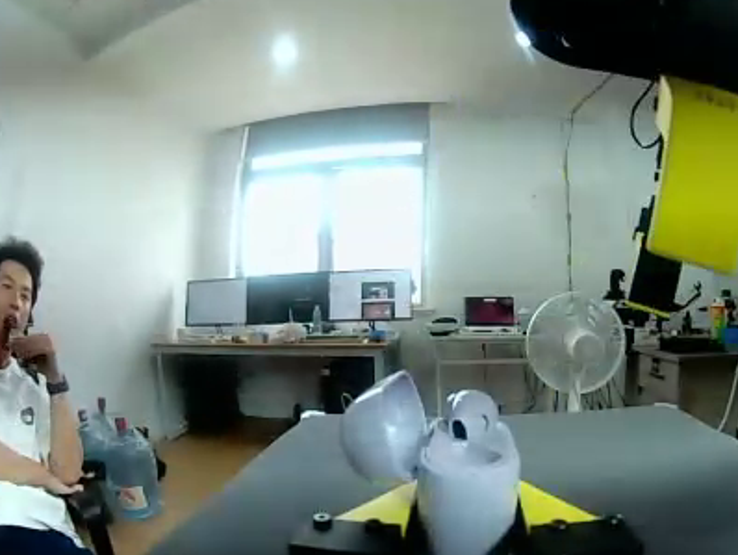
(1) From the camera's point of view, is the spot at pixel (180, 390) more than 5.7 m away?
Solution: Nope
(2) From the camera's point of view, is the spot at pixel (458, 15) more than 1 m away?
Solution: Yep
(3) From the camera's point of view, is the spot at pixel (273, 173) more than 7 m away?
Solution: Nope
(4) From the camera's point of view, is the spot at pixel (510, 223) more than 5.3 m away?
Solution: Nope
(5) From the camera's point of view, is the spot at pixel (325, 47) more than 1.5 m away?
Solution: Yep
